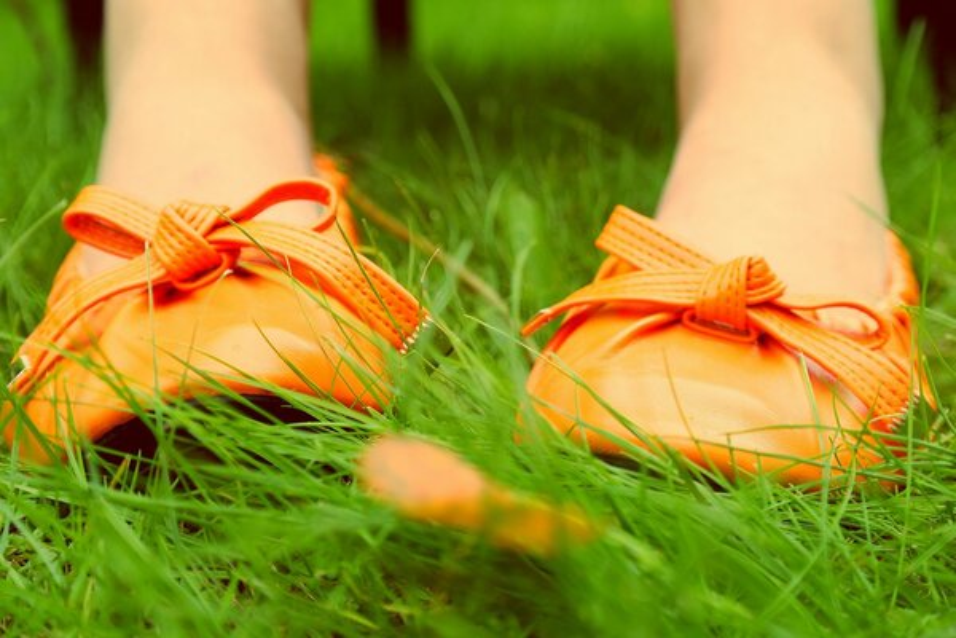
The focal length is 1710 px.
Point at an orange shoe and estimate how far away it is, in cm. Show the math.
Pixel: (725, 361)
Edge pixels: (525, 332), (916, 386)
Apparent span = sqrt((916 - 525)^2 + (386 - 332)^2) = 395 px
True span ≈ 8.7 cm
Distance from the camera = focal length * true span / apparent span = 1710 * 8.7 / 395 = 37.7 cm
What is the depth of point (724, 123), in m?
0.449
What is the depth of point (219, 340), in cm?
37.0
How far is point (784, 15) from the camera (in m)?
0.455
